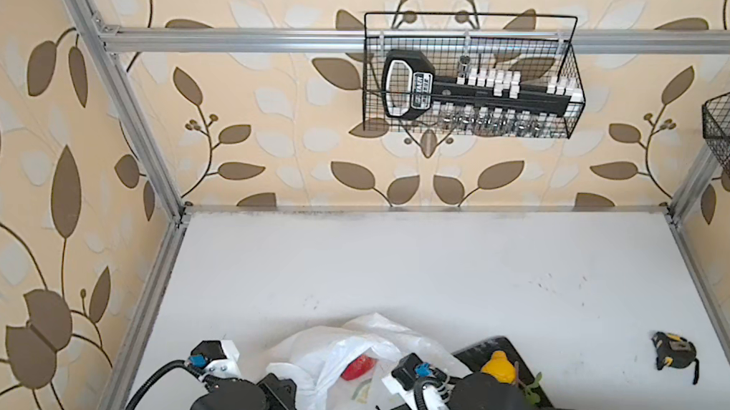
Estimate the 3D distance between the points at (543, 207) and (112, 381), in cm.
100.0
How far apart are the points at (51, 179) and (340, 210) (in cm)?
58.2
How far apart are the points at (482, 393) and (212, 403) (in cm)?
26.4
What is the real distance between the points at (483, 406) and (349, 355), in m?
0.255
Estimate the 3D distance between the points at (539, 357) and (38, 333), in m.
0.839
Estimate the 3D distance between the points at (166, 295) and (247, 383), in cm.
64.6
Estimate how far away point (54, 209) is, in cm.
84.2
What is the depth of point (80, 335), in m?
0.922
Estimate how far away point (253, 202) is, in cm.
125.8
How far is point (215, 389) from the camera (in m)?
0.512
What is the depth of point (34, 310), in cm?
79.2
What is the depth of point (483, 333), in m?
1.021
